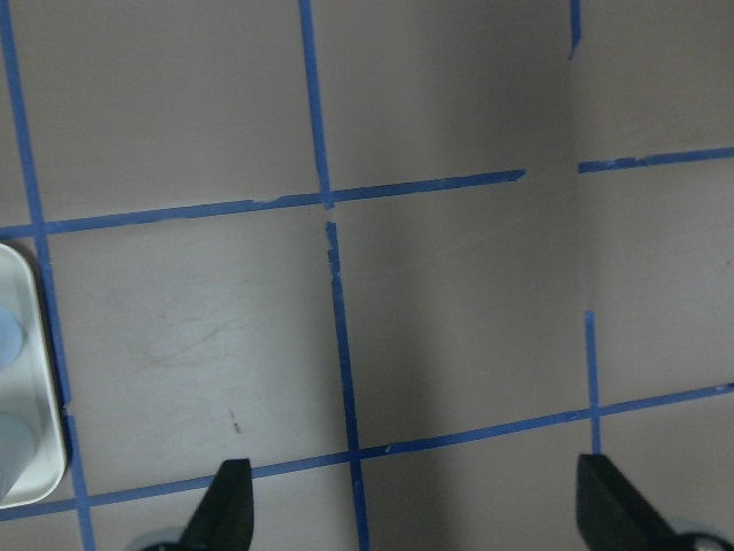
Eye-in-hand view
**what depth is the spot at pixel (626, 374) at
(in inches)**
20.8 inches

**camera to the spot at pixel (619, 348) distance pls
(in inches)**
20.6 inches

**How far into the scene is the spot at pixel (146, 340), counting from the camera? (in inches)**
18.1 inches

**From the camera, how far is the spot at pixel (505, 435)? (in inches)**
20.3 inches

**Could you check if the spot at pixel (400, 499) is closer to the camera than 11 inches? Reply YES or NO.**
NO

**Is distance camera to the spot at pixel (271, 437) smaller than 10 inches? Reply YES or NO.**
NO

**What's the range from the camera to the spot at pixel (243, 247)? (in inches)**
18.3 inches

